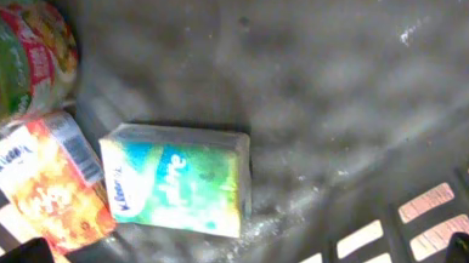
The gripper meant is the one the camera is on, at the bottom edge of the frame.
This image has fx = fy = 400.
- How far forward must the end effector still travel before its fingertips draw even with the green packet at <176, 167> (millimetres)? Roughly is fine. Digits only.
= 94
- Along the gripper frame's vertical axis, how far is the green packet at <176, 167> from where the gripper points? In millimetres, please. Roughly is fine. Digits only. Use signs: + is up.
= -36
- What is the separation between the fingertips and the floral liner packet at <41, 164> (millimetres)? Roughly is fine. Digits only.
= 166
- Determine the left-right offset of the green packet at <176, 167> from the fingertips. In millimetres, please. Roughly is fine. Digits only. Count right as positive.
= -37
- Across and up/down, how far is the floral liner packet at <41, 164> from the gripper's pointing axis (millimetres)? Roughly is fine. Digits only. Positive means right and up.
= -115, -45
